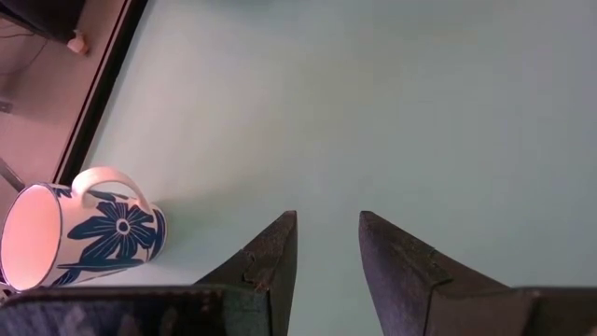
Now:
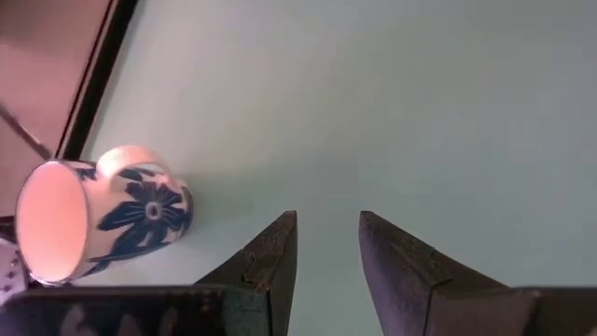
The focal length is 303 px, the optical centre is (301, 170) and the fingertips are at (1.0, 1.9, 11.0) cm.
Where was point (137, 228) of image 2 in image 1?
[106, 240]
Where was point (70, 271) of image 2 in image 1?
[41, 277]
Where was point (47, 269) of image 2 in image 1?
[20, 278]
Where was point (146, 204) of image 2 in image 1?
[117, 221]
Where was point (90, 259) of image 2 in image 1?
[59, 265]
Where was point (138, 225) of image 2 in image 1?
[107, 238]
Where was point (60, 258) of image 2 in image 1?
[33, 266]
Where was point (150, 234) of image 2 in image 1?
[120, 248]
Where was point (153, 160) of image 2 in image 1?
[124, 180]
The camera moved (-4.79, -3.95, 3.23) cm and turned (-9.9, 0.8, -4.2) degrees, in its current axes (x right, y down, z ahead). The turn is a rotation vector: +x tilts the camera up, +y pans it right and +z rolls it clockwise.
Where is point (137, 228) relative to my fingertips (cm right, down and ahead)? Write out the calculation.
Match in image 1: (106, 240)
Lens distortion: small
Without the rotation = (106, 240) rotated by (9.9, -0.8, 4.2) degrees = (101, 173)
Shift in y = 173 - 228 = -55 px
Pixels from centre = 173 - 170 = 3 px
Depth = (focal length * move down - pixels from centre * move ahead) / shift = (303 * (-3.95) - 3 * 3.23) / (-55) = (-1196.85 - 9.69) / (-55) = -1206.54 / (-55) = 21.9 cm
Right of the camera = (x - centre x) * depth / focal length = (137 - 301) * 21.9 / 303 = -11.9 cm
Down from the camera = (y - centre y) * depth / focal length = (228 - 170) * 21.9 / 303 = 4.2 cm
From the fingertips = (right, down, depth) - fingertips = (-11.9, 4.2, 21.9) - (1.0, 1.9, 11.0) = (-12.9, 2.3, 10.9) cm
Between the fingers? no
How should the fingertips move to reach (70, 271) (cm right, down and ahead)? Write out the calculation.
Match in image 1: (41, 277)
Lens distortion: small
Without the rotation = (41, 277) rotated by (9.9, -0.8, 4.2) degrees = (39, 203)
Shift in y = 203 - 271 = -68 px
Pixels from centre = 203 - 170 = 33 px
Depth = (focal length * move down - pixels from centre * move ahead) / shift = (303 * (-3.95) - 33 * 3.23) / (-68) = (-1196.85 - 106.59) / (-68) = -1303.44 / (-68) = 19.2 cm
Right of the camera: about -14.8 cm
Down from the camera: about 6.5 cm
From the fingertips = (right, down, depth) - fingertips = (-14.8, 6.5, 19.2) - (1.0, 1.9, 11.0) = (-15.8, 4.6, 8.2) cm
Between the fingers? no
